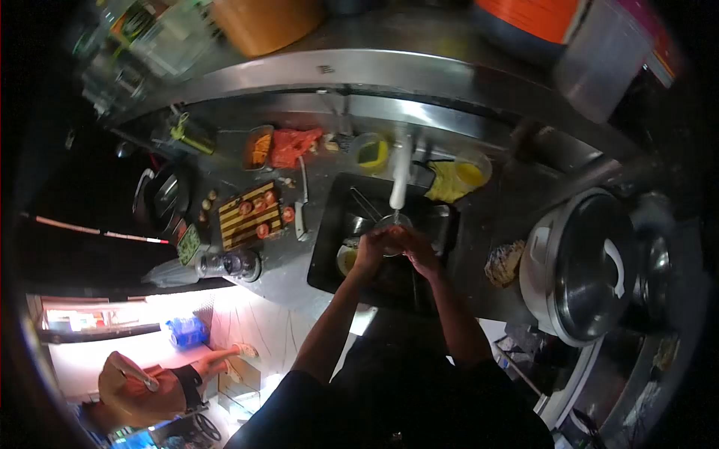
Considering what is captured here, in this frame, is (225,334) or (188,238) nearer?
(188,238)

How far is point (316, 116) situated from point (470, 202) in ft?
2.043

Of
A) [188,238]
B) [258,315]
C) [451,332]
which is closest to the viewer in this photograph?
[451,332]

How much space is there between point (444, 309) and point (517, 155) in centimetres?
49.4

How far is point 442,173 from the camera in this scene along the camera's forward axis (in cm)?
72.4

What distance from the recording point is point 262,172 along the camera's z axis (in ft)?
2.799

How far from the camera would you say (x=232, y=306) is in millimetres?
1786

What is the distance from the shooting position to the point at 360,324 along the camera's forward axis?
0.698 metres

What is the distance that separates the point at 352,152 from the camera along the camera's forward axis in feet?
2.514

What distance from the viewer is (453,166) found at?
705 mm

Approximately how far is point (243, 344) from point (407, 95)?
7.171 ft

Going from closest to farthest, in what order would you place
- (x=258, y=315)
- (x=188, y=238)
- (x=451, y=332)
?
(x=451, y=332) → (x=188, y=238) → (x=258, y=315)

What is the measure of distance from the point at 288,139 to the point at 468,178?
2.157 ft

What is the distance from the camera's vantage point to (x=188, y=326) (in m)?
1.566

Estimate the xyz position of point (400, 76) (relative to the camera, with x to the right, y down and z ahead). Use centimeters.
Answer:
(8.7, -39.9, 55.1)

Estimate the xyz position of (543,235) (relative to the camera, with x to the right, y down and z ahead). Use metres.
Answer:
(0.438, 0.041, 0.458)

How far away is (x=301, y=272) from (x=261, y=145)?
1.753 feet

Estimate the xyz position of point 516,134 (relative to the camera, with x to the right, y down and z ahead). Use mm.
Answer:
(423, -243, 531)

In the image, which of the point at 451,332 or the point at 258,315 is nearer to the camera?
the point at 451,332

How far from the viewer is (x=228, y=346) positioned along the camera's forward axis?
1685 millimetres

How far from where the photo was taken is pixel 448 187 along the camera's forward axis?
0.719 m

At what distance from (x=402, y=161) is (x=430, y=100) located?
0.787ft
